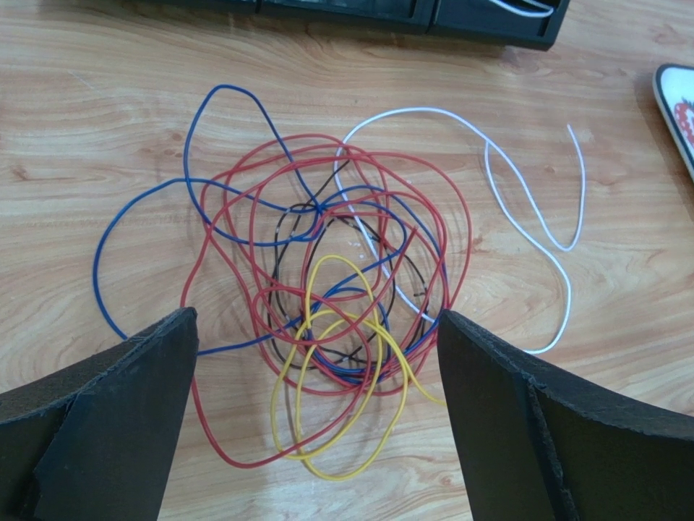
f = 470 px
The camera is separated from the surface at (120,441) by 9 centimetres.
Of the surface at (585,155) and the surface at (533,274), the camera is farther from the surface at (585,155).
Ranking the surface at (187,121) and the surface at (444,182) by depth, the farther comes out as the surface at (444,182).
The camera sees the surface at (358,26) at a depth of 31 centimetres.
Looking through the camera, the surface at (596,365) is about 32 centimetres away.
